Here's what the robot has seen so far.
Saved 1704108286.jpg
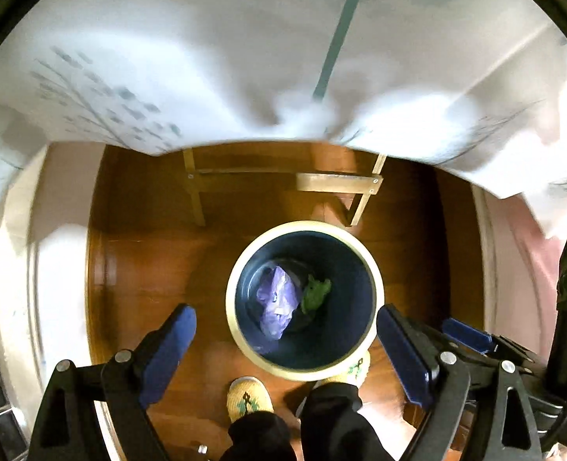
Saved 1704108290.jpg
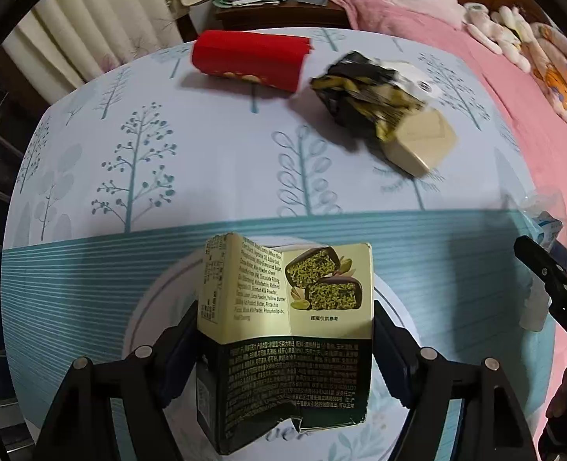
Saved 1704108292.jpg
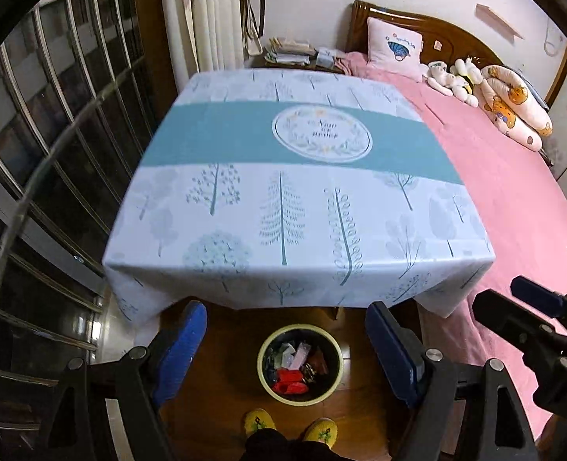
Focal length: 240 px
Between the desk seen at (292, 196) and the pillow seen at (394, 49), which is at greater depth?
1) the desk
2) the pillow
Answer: 2) the pillow
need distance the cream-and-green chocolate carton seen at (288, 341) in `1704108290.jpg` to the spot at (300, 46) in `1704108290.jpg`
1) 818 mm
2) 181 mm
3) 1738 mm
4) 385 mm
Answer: 2) 181 mm
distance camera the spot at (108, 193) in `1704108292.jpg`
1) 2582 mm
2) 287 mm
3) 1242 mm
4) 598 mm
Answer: 4) 598 mm
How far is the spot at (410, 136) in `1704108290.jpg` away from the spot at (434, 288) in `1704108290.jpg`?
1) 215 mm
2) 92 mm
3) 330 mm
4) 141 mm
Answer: 2) 92 mm
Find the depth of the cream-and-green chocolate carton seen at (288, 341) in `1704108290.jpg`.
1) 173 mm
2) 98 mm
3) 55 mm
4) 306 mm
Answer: 2) 98 mm
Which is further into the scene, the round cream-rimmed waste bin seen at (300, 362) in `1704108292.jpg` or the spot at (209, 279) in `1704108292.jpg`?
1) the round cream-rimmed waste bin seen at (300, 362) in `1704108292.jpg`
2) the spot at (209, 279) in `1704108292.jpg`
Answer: 1) the round cream-rimmed waste bin seen at (300, 362) in `1704108292.jpg`
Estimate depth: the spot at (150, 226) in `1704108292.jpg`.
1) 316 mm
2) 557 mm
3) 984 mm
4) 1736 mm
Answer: 1) 316 mm
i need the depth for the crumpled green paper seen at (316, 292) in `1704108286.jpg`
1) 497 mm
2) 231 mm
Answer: 1) 497 mm
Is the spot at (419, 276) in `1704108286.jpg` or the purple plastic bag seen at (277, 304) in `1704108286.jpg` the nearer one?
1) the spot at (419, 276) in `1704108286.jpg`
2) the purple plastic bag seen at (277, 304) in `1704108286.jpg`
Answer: 2) the purple plastic bag seen at (277, 304) in `1704108286.jpg`
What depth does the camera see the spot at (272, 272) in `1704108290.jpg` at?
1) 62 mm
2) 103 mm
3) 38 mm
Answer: 2) 103 mm
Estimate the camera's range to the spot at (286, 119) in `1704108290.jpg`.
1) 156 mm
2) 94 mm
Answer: 1) 156 mm
